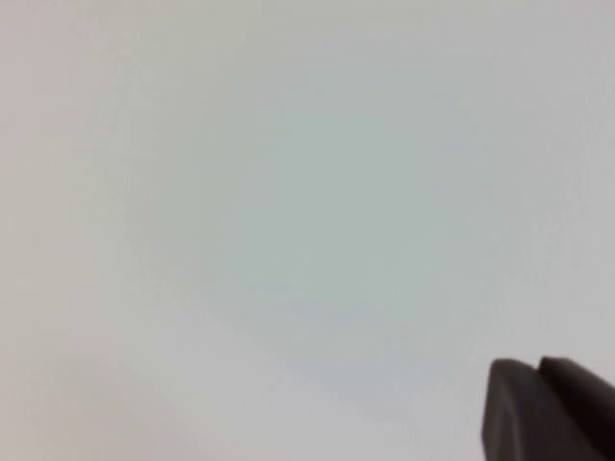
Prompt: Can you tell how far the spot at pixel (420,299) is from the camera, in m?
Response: 0.453m or so.

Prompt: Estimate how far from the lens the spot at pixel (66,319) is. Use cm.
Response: It's about 56.2cm away.

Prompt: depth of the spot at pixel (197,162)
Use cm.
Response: Depth: 51.8cm.

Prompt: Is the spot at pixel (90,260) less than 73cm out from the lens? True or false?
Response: True.

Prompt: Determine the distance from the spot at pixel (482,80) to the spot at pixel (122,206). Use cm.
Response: Best guess: 33.0cm.

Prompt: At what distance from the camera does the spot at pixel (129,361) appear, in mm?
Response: 544mm.

